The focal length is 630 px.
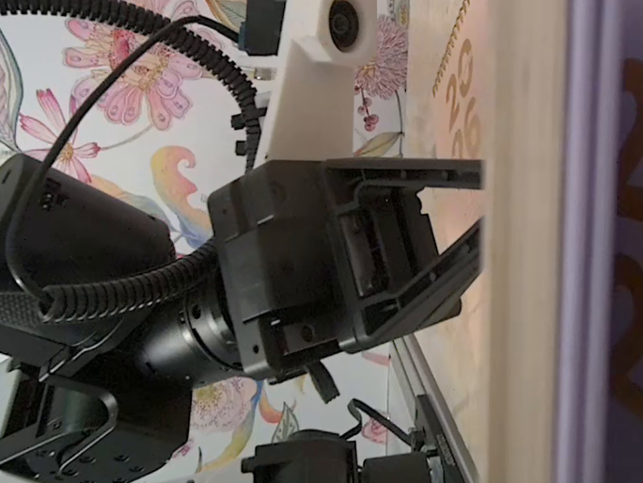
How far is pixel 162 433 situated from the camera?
0.318 meters

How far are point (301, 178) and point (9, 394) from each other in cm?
19.5

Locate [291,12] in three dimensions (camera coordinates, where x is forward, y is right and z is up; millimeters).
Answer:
(255, -9, 83)

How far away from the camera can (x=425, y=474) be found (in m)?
0.521

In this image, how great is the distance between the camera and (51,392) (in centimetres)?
31.7

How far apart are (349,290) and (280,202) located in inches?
1.46

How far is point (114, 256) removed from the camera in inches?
10.70

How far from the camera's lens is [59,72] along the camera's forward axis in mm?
751

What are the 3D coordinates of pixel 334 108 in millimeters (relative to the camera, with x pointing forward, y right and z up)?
(270, 7, 52)

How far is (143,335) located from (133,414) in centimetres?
3.4

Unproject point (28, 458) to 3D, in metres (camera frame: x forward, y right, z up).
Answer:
(0.339, -0.122, -0.089)

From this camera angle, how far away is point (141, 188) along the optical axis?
0.781 meters

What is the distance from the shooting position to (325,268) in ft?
0.772

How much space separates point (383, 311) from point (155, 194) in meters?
0.588

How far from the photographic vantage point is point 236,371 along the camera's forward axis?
295 millimetres

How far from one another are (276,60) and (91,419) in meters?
0.162

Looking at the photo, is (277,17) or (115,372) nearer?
(277,17)

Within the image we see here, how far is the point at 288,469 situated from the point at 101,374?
0.771 feet

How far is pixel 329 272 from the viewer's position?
23.6 centimetres
